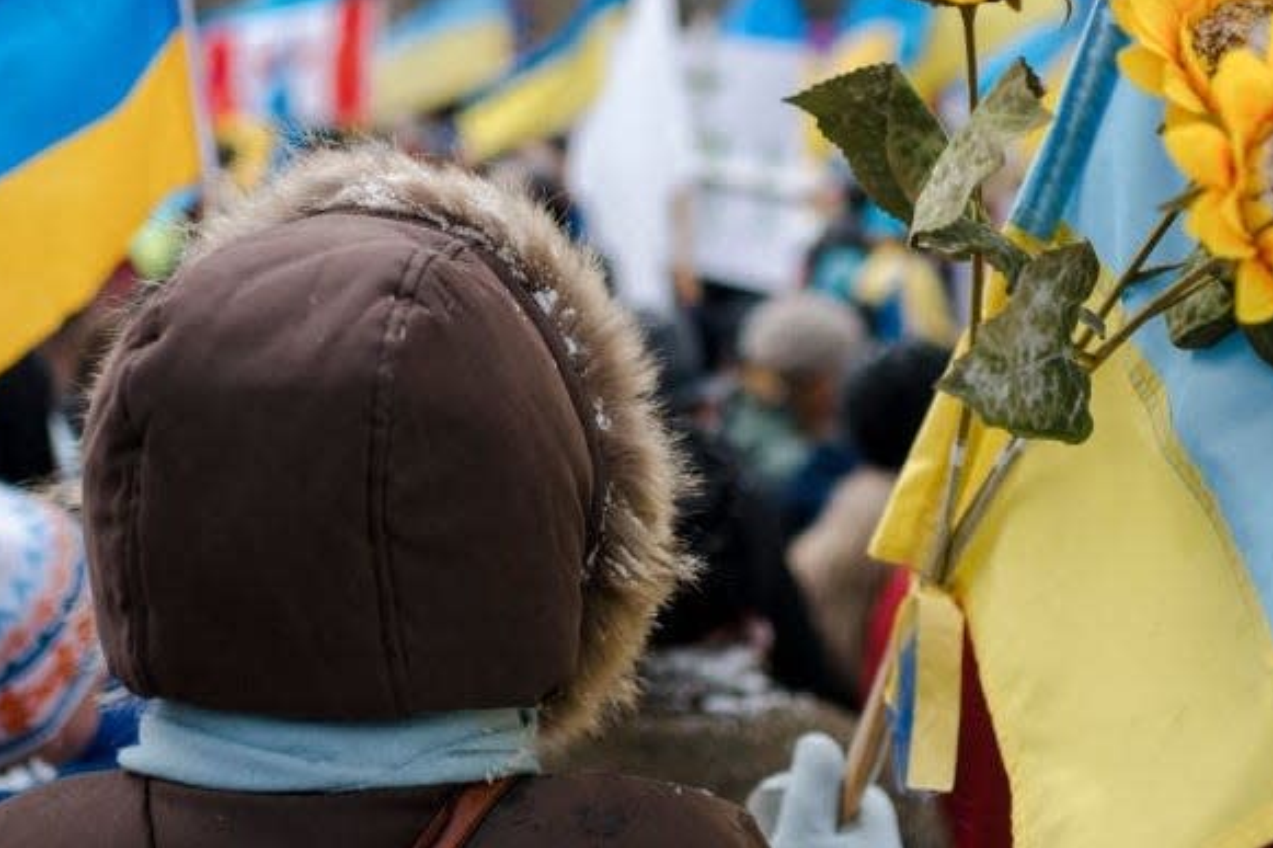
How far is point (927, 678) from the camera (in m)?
1.960
